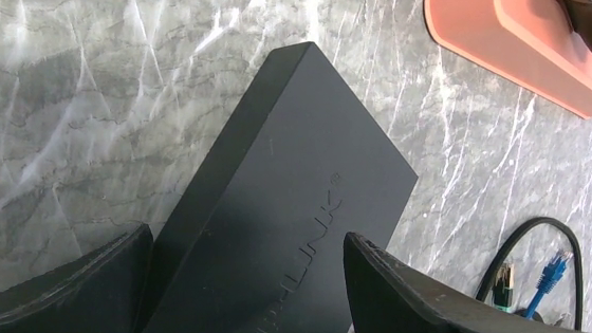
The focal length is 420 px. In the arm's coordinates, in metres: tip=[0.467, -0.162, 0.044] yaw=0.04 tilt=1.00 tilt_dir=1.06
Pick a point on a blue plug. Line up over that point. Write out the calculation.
Blue plug: at (554, 270)
Where the gripper would land: (246, 240)
Offset right in the image ≈ 0.345 m
Offset up in the image ≈ -0.068 m
Image right, in the arm's axes = (cos(yaw), sin(yaw)) = (cos(0.04), sin(0.04)) = (0.999, 0.040)
Image up, in the arm's axes = (-sin(yaw), cos(yaw)) = (-0.040, 0.999)
Move = offset right × image right + offset up × image up = 0.345 × (0.999, 0.040) + (-0.068) × (-0.040, 0.999) = (0.347, -0.054) m
Goal = tip + move = (0.467, -0.162) + (0.347, -0.054) = (0.814, -0.216) m
Length of the move = √(0.347² + (-0.054)²) = 0.351 m
Lined up before the move (within 0.02 m)? 0.351 ≥ 0.02, so no
